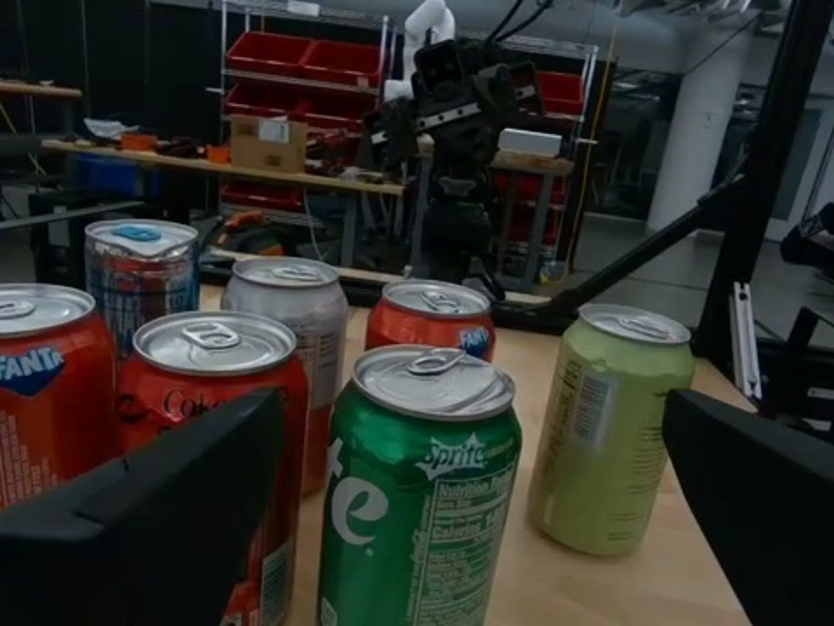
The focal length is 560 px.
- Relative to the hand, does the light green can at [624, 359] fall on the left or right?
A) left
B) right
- B
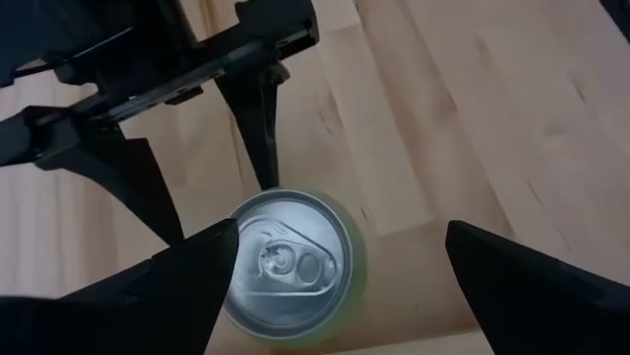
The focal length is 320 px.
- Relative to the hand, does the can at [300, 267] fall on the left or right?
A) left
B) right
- A
